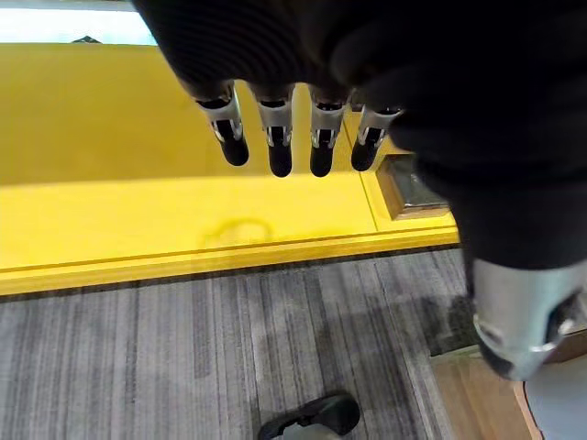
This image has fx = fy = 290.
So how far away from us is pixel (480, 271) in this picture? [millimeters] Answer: 81 millimeters
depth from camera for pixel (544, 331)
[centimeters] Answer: 8.4 centimeters
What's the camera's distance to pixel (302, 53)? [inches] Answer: 2.6 inches
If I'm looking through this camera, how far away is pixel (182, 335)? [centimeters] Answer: 53.2 centimeters
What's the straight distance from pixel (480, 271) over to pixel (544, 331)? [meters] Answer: 0.027 meters
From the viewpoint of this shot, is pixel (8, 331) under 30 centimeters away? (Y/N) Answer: N
